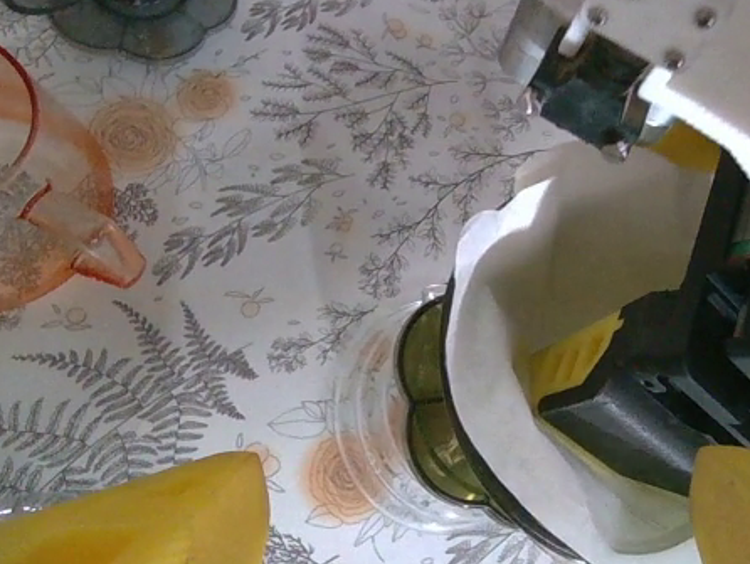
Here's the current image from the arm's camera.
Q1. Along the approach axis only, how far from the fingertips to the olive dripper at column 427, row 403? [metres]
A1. It's 0.103 m.

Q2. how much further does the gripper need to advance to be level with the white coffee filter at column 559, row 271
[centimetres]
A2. That'd be 8.7 cm.

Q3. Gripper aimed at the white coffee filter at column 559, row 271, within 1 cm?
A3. no

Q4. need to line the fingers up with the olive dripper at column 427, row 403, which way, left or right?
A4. For the olive dripper at column 427, row 403, it's left.

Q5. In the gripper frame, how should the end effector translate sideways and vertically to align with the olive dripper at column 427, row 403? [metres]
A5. Shift 0.016 m to the left and 0.073 m down.

